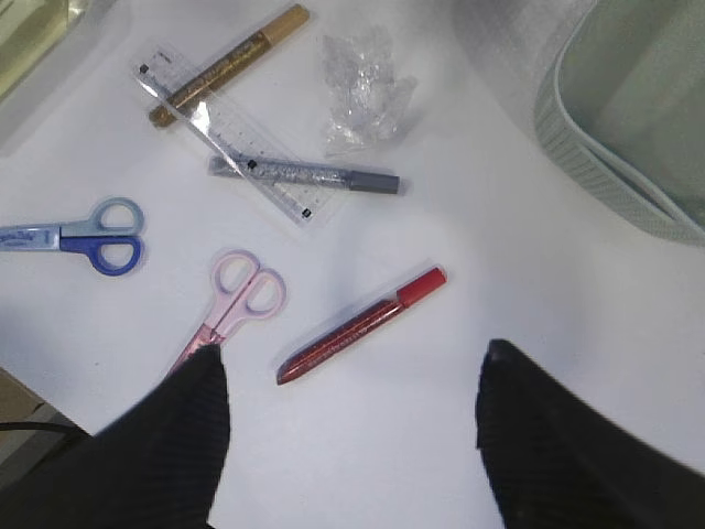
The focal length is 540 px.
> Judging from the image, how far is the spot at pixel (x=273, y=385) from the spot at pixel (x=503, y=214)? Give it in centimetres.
Roughly 19.3 cm.
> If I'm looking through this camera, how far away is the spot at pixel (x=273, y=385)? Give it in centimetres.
Somewhere near 36.5 cm.
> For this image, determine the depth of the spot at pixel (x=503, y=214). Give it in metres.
Roughly 0.364 m from the viewpoint.
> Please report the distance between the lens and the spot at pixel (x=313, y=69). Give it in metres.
The depth is 0.380 m.
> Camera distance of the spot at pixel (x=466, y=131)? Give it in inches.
I'd say 14.6 in.
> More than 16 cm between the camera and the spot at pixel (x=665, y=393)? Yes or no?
yes
